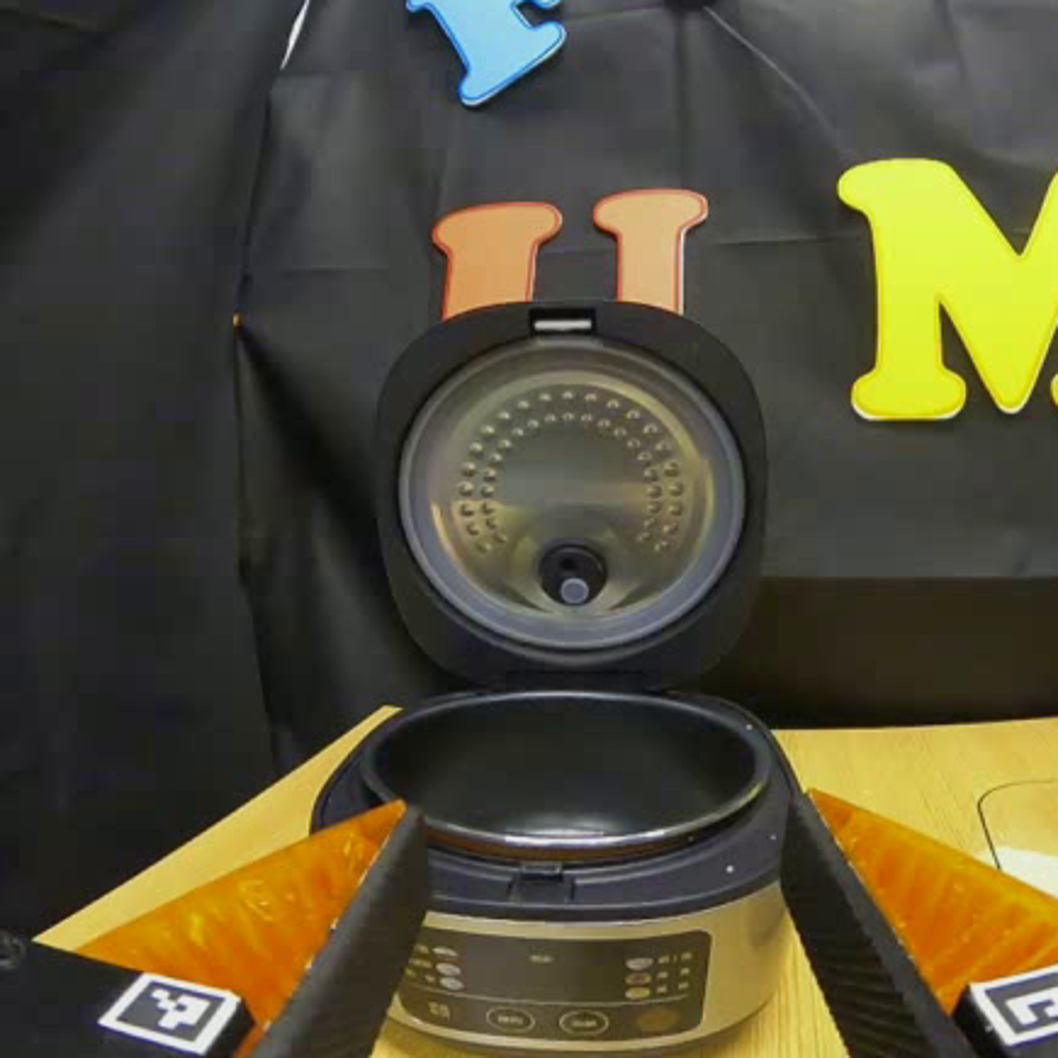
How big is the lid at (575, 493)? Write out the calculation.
Physical span ~ 21.7 cm
Opposite edges: (383, 493), (762, 493)
Span in the image = 762 - 383 = 379 px
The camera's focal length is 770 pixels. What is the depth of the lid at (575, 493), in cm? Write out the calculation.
Distance = focal length * physical span / span in the image = 770 * 21.7 / 379 = 44.1 cm
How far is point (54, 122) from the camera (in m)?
0.613
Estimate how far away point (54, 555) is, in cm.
67.5
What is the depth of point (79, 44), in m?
0.604
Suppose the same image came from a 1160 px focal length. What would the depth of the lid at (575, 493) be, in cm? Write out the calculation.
Distance = focal length * physical span / span in the image = 1160 * 21.7 / 379 = 66.4 cm
